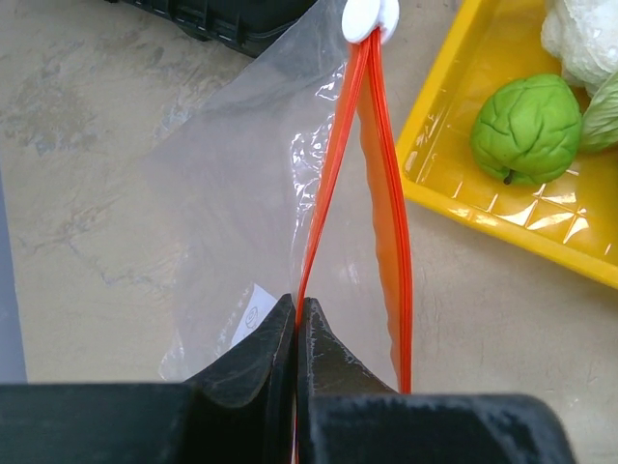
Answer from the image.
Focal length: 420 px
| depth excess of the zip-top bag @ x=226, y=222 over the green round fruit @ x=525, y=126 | 4.8 inches |
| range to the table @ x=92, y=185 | 16.3 inches |
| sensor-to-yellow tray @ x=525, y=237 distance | 9.7 inches |
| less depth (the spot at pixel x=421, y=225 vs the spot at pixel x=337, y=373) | The spot at pixel x=337, y=373 |
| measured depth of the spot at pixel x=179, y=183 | 15.2 inches |
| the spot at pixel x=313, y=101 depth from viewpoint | 13.7 inches |
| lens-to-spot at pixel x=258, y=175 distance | 14.2 inches |
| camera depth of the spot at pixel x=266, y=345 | 3.8 inches |
